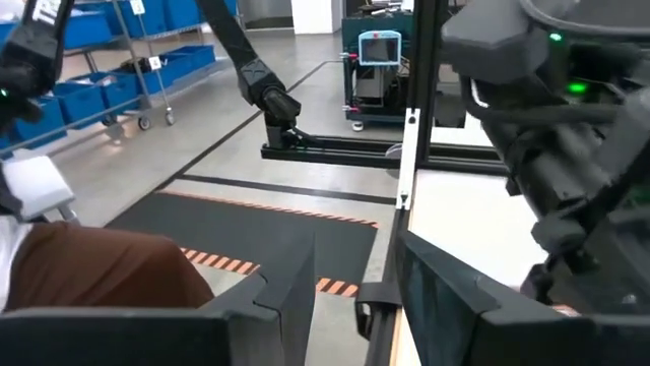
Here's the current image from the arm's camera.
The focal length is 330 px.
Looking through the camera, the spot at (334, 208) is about 1.87 meters away.
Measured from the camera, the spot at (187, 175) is 2.30 meters away.
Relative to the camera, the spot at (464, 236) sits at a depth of 0.40 meters.
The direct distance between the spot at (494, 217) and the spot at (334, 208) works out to 1.46 meters.
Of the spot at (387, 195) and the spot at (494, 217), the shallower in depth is the spot at (494, 217).
